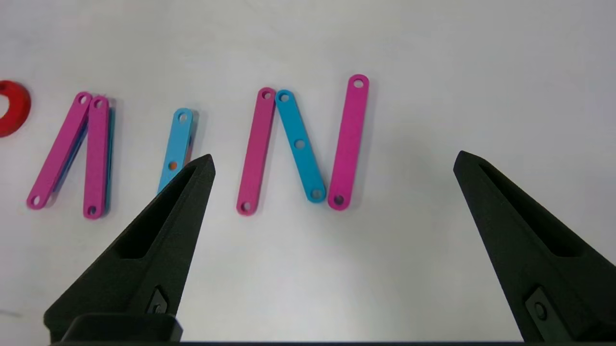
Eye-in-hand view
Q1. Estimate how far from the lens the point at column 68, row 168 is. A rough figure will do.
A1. approx. 33 centimetres

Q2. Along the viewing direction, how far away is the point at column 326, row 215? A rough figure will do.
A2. approx. 28 centimetres

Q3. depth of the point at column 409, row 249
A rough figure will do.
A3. approx. 26 centimetres

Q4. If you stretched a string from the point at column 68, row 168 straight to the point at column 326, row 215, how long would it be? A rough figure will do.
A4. approx. 28 centimetres

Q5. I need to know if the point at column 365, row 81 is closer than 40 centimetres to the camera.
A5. yes

